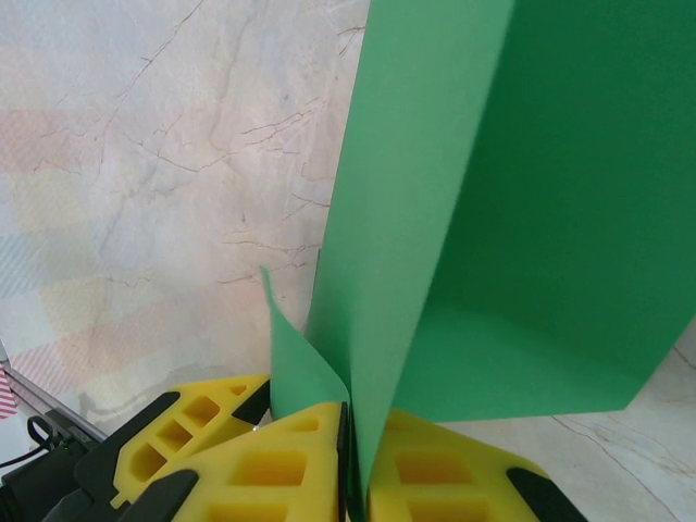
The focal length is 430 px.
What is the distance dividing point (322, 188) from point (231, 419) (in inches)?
3.52

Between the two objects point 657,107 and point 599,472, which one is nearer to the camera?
point 657,107

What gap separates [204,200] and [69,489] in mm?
367

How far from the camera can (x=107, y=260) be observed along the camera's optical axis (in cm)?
26.9

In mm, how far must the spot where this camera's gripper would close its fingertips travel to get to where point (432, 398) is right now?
37

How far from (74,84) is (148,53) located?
8.2 cm

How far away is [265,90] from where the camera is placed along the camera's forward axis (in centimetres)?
14.3

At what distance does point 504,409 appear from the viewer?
11.5 cm

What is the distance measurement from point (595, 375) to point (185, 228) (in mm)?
172

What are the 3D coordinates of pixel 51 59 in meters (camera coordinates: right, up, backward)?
(-0.166, 0.116, -0.241)

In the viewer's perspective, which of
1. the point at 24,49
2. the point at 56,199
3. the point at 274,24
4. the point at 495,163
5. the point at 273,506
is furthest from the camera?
the point at 56,199

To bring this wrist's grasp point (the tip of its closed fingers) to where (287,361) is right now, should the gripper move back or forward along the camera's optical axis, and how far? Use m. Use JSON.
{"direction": "forward", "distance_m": 0.066}

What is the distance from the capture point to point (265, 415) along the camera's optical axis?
0.600ft

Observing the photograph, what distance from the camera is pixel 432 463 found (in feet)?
0.228

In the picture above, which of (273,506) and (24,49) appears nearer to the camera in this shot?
(273,506)

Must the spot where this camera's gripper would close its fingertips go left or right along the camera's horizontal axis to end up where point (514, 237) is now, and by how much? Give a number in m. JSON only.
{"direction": "right", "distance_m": 0.036}

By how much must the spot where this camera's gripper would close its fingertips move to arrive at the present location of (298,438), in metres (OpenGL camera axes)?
(-0.009, 0.005, 0.021)

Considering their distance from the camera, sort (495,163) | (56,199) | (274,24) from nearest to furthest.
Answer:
(495,163)
(274,24)
(56,199)

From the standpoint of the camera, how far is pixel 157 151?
0.196 m

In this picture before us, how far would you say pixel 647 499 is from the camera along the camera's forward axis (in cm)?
10.2

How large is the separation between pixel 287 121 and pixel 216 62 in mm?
40

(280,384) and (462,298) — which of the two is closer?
(462,298)

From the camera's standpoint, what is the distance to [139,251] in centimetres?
23.6

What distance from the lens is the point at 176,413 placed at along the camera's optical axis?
156 millimetres

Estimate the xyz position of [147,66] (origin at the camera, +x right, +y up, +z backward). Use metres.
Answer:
(-0.085, 0.085, -0.184)

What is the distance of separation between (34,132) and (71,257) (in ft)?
0.290

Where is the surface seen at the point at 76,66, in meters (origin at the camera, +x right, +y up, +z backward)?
(-0.141, 0.104, -0.224)
